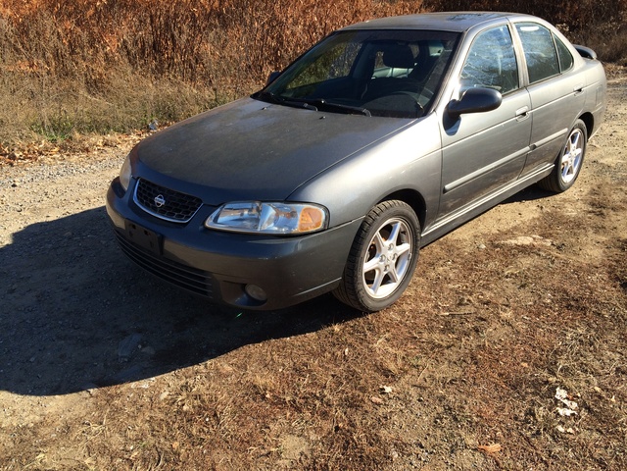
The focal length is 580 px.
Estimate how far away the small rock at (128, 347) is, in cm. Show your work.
Edge pixels: (140, 333), (119, 361)
Physical size ≈ 20.0 cm
Size in pixels = √((140 − 119)² + (361 − 333)²) = 35 px
Depth = focal length × physical size ÷ size in pixels = 580 × 20.0 ÷ 35 = 331.4 cm
